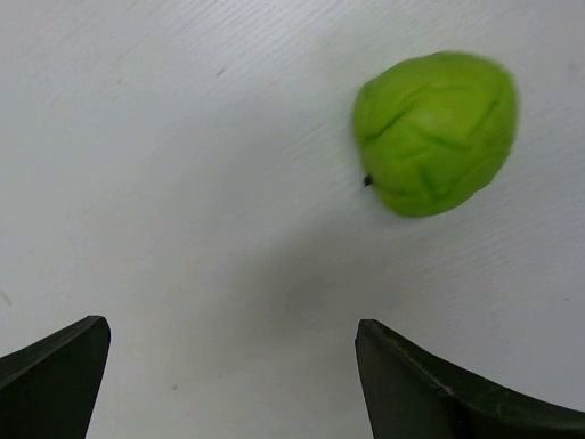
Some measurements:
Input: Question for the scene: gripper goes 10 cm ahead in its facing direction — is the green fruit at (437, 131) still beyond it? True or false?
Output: false
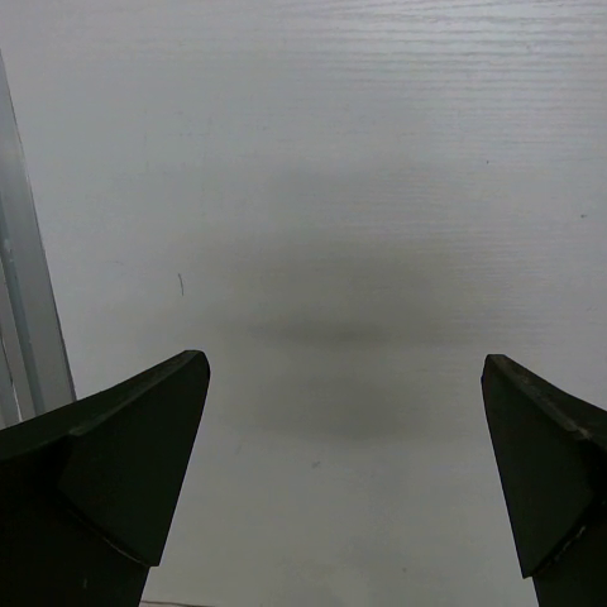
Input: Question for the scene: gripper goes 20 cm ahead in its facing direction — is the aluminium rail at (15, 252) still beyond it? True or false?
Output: false
